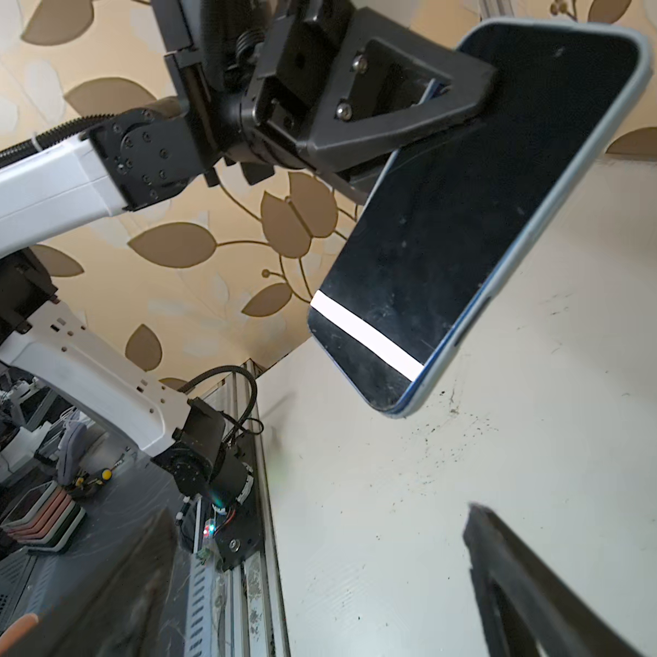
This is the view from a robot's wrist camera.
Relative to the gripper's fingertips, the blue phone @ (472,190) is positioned 6.2 centimeters right, 6.6 centimeters up and 9.2 centimeters forward.
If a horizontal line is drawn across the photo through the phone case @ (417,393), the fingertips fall below it.
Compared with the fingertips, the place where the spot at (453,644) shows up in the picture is lower.
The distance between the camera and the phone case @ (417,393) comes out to 15.3 centimeters.
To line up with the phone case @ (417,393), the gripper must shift right.
